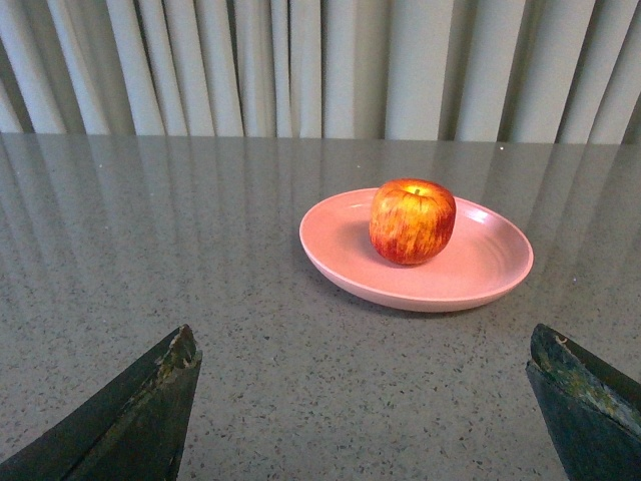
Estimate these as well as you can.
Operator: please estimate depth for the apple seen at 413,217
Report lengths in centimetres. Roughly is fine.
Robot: 30
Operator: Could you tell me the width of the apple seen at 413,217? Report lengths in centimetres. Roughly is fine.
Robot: 7
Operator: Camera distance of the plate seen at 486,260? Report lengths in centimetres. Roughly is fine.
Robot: 35
